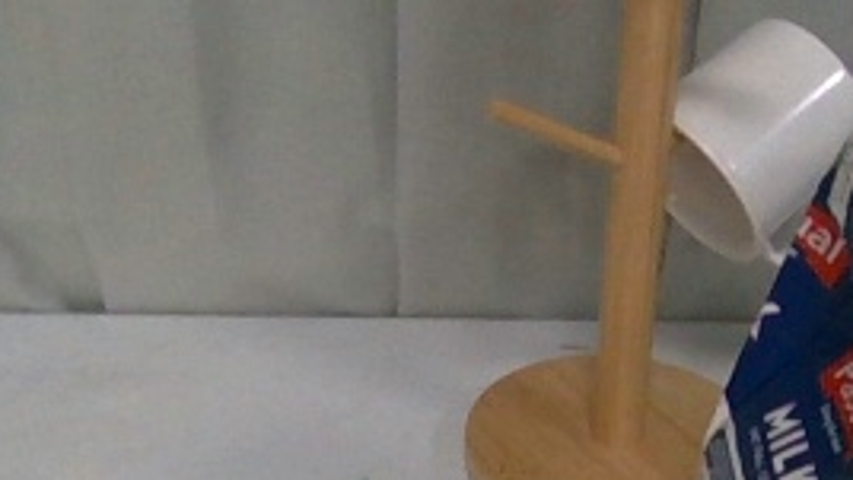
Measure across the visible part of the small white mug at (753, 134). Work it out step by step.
Physical size ≈ 8.6 cm
Edge pixels: (691, 233), (816, 37)
Size in pixels = √((816 - 691)² + (233 - 37)²) = 232 px
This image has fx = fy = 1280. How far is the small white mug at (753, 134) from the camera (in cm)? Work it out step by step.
Distance from the camera = focal length · physical size / size in pixels = 1280 · 8.6 / 232 = 47.4 cm
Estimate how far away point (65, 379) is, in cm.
58.3
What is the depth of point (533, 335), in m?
0.62
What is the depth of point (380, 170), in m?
0.56
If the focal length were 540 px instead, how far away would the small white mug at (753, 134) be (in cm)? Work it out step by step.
Distance from the camera = focal length · physical size / size in pixels = 540 · 8.6 / 232 = 20.0 cm
